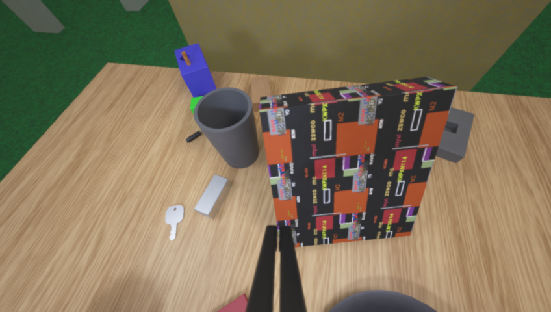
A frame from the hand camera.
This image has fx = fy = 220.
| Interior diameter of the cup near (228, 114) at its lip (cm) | 6 |
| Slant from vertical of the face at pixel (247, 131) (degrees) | 3 |
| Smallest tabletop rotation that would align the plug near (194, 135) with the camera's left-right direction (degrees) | 40 |
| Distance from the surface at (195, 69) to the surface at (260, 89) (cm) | 11 |
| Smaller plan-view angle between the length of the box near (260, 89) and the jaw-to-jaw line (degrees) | 82 |
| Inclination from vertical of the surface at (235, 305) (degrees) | 90 |
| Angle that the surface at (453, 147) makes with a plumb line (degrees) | 89 |
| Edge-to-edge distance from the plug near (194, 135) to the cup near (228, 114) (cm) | 5 |
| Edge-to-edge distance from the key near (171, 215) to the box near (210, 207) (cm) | 2 |
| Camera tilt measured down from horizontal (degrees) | 59 |
